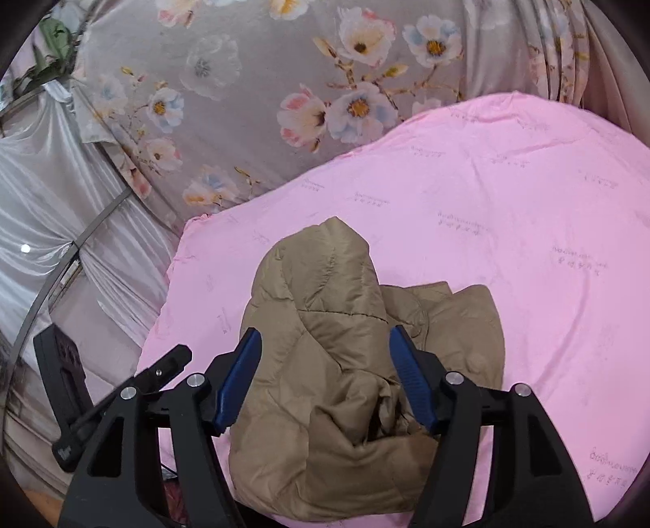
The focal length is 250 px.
Question: Distance of the point at (200, 217) from the lens in centimetres? Tell me briefly.
Answer: The scene depth at the point at (200, 217) is 101.7 cm.

Question: From where this photo was taken, how far away is the point at (247, 204) in centimetres? Tell me briefly.
Answer: The scene depth at the point at (247, 204) is 91.2 cm.

Question: Can you measure the point at (411, 384) to the point at (512, 321) in centimetres? Use a full sentence.
Answer: From the point at (411, 384) to the point at (512, 321) it is 24.5 cm.

Question: What's the z-distance of the point at (512, 321) from the camera in centimetres? Use a full sentence.
Answer: Relative to the camera, the point at (512, 321) sits at a depth of 23.3 cm.

Question: Which is at less depth: the point at (312, 222) or the point at (411, 384)? Use a full sentence.
Answer: Of the point at (312, 222) and the point at (411, 384), the lower depth value goes to the point at (411, 384).

